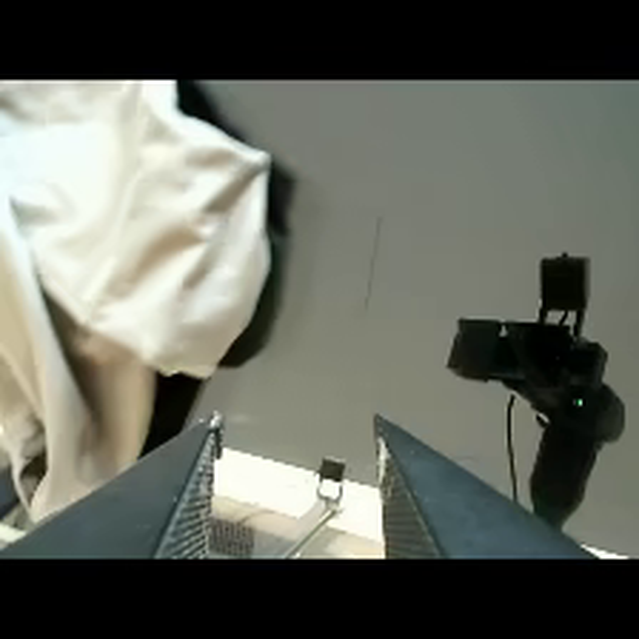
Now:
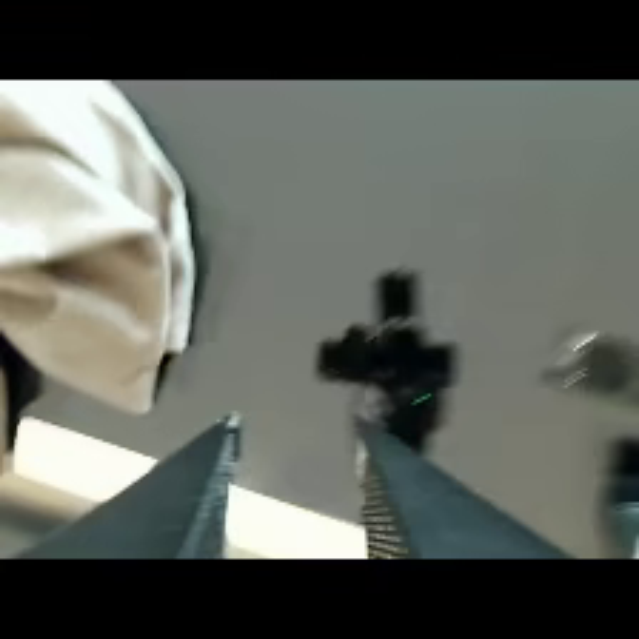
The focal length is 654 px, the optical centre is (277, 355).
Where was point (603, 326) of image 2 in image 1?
out of view
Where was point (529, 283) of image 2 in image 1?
out of view
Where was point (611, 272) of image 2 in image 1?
out of view
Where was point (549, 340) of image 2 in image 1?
out of view
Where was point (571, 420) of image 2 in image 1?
out of view
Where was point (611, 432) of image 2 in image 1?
out of view
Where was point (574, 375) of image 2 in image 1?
out of view
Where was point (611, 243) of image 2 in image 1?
out of view
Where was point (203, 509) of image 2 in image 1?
on the gripper
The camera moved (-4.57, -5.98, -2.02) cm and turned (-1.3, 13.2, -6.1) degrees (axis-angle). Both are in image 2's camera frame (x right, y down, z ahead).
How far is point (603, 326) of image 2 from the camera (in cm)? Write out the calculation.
Same point in image 1: out of view, so can't triangulate
Depth by eye ≈ 36.2 cm
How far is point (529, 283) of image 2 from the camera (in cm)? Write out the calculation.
Same point in image 1: out of view, so can't triangulate
Depth by eye ≈ 36.7 cm
